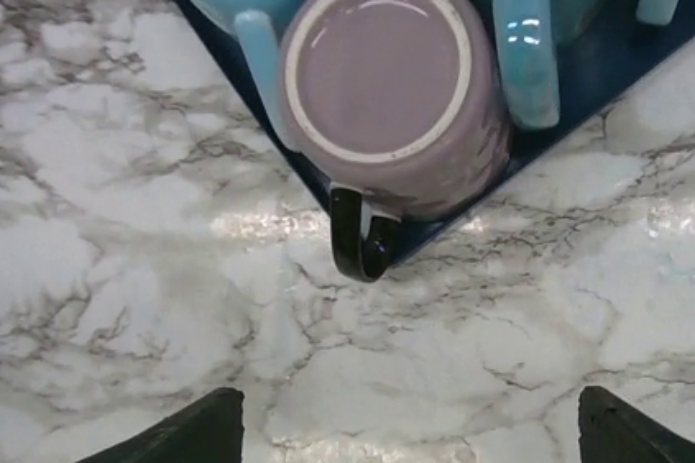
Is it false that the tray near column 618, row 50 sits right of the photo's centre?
no
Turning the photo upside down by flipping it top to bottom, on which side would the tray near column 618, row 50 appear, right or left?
right
